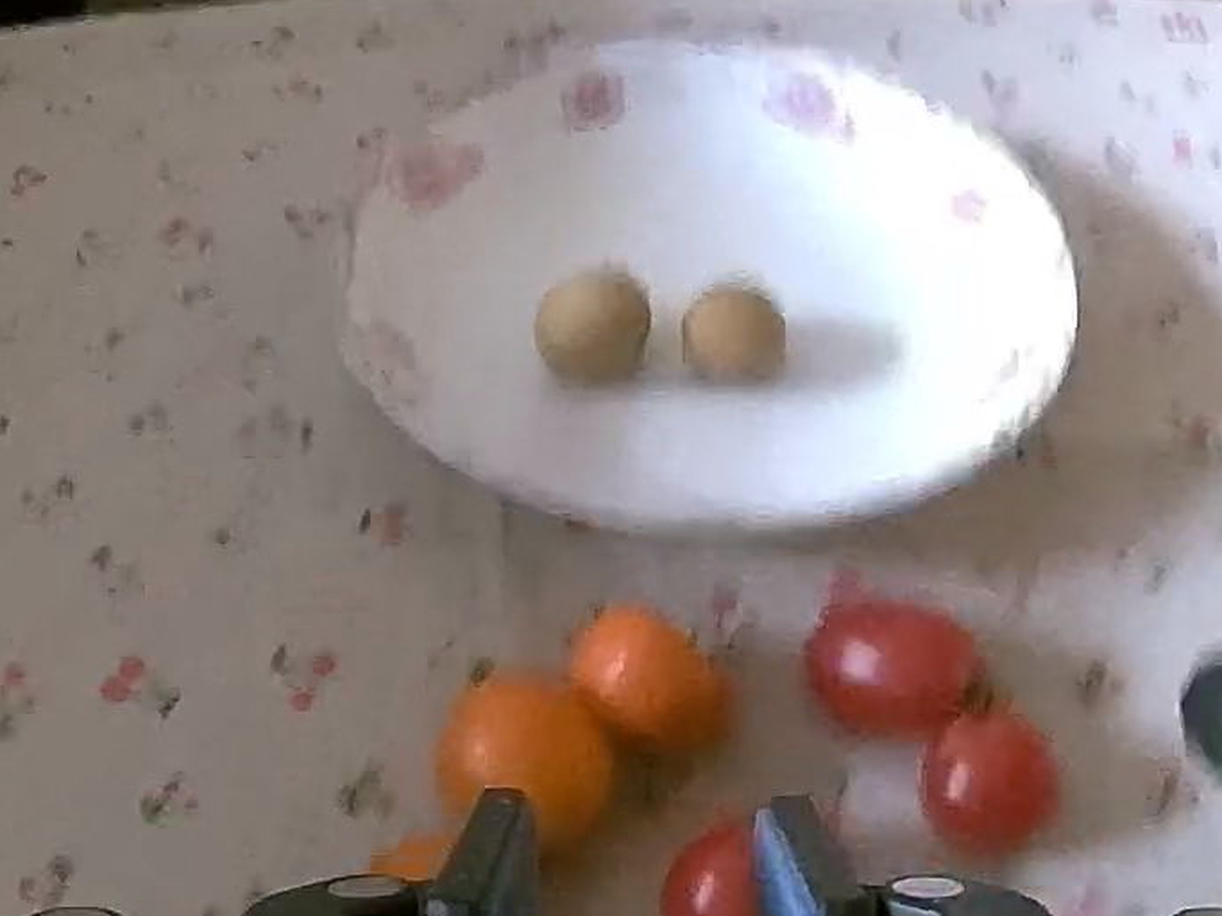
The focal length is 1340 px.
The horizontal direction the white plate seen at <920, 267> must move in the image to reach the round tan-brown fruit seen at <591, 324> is left.
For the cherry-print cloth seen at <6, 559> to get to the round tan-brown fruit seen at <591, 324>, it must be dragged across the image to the right.
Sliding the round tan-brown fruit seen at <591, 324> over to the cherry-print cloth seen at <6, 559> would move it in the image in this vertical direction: down.
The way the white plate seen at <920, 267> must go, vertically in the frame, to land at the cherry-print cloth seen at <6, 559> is down.
